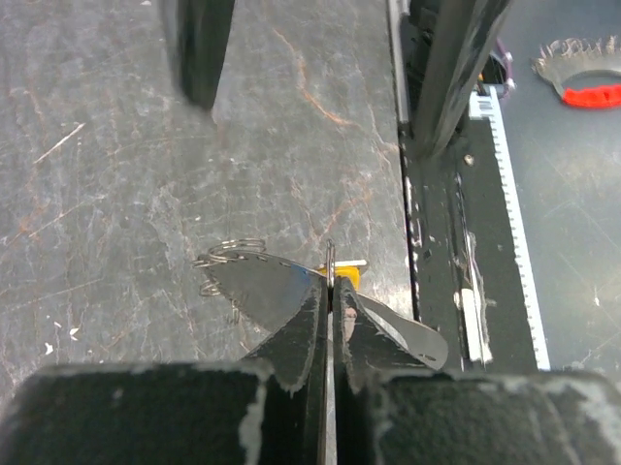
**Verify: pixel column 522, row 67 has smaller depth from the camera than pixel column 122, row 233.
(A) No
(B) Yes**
A

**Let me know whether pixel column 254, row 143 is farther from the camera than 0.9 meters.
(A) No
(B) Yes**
A

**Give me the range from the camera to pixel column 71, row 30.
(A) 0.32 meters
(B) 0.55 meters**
B

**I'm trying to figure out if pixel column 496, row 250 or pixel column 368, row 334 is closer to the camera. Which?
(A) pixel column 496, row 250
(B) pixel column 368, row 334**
B

